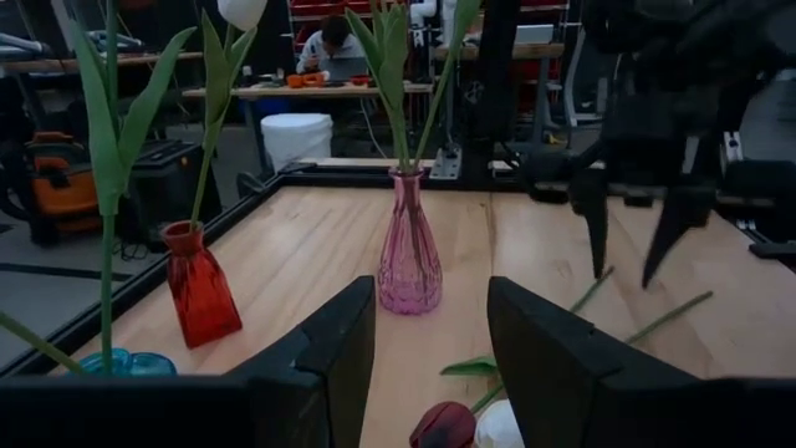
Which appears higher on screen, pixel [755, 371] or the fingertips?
the fingertips
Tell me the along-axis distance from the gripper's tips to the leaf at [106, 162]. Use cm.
11.7 centimeters
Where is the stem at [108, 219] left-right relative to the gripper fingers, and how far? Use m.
left: 0.173 meters
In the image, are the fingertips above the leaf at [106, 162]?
no
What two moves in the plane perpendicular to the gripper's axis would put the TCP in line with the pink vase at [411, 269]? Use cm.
left: 0.1 centimeters / down: 11.9 centimeters
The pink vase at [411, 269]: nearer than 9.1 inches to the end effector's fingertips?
no
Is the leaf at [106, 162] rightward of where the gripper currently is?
no
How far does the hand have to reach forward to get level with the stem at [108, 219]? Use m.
0.113 meters
